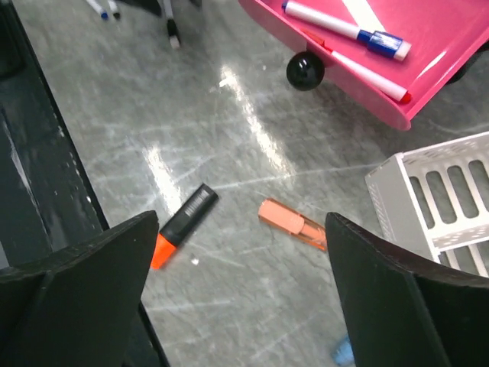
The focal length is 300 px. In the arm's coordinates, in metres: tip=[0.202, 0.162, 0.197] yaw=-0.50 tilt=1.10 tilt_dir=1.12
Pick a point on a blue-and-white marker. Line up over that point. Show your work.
Blue-and-white marker: pixel (384, 43)
Going straight down, the gripper lands at: (262, 236)
Gap right in the picture: about 0.103 m
Gap up in the picture: about 0.143 m
Picture right, in the arm's axes = (cos(yaw), sin(yaw)) = (cos(-0.50), sin(-0.50)) = (0.878, -0.479)
Picture up, in the arm's axes = (-sin(yaw), cos(yaw)) = (0.479, 0.878)
Move = gap right * picture right + gap up * picture up = 0.103 * (0.878, -0.479) + 0.143 * (0.479, 0.878) = (0.159, 0.076) m
Target = tip + move = (0.202, 0.162) + (0.159, 0.076) = (0.361, 0.238) m
Length of the move = sqrt(0.159^2 + 0.076^2) = 0.176 m
Lined up already (within 0.02 m)? 0.176 >= 0.02, so no
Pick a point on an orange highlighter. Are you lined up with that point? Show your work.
Orange highlighter: pixel (194, 209)
Going straight down, the gripper lands at: (262, 236)
Gap right in the picture: about -0.074 m
Gap up in the picture: about 0.028 m
Picture right, in the arm's axes = (cos(yaw), sin(yaw)) = (cos(-0.50), sin(-0.50)) = (0.878, -0.479)
Picture up, in the arm's axes = (-sin(yaw), cos(yaw)) = (0.479, 0.878)
Move = gap right * picture right + gap up * picture up = -0.074 * (0.878, -0.479) + 0.028 * (0.479, 0.878) = (-0.052, 0.060) m
Target = tip + move = (0.202, 0.162) + (-0.052, 0.060) = (0.150, 0.222) m
Length of the move = sqrt((-0.052)^2 + 0.060^2) = 0.079 m
Lined up (within 0.02 m)? 0.079 >= 0.02, so no
